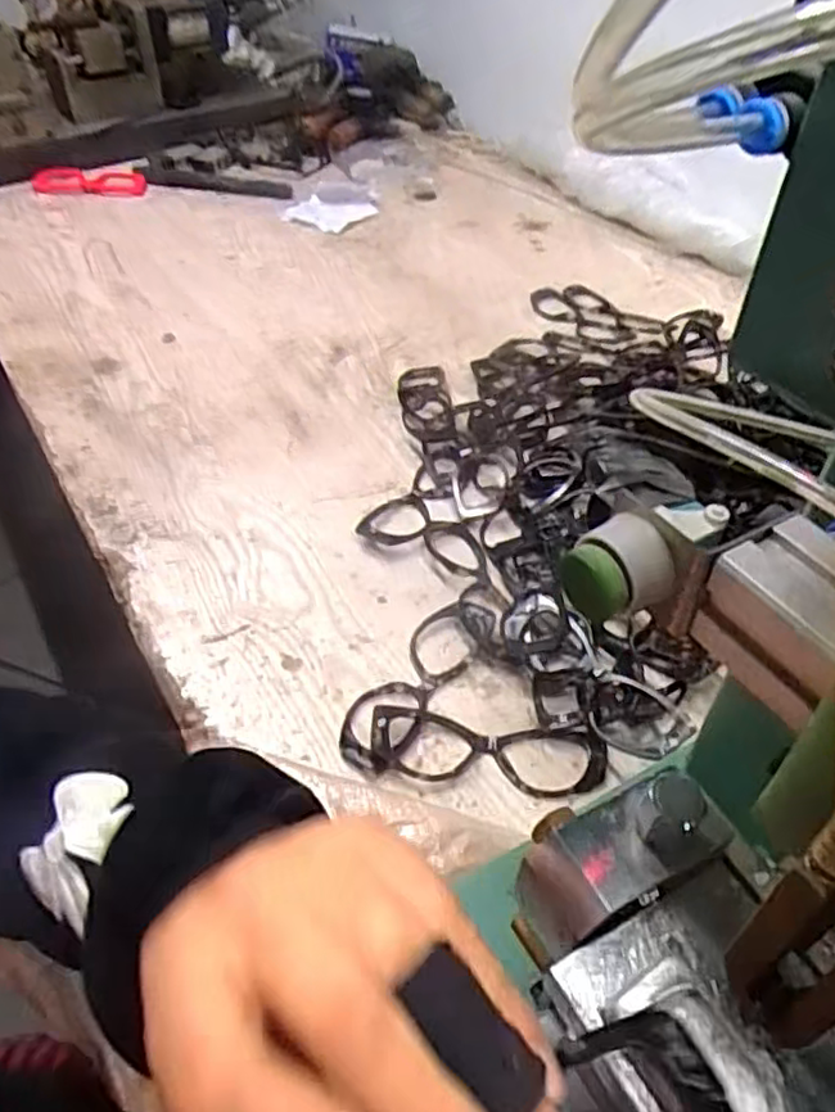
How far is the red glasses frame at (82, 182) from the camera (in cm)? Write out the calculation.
Endpoints: (31, 181), (146, 181)
Real size ≈ 14.3 cm
Apparent size = 146 − 31 = 115 px
Focal length ≈ 810 px
Depth = focal length × real size ÷ apparent size = 810 × 14.3 ÷ 115 = 100.7 cm
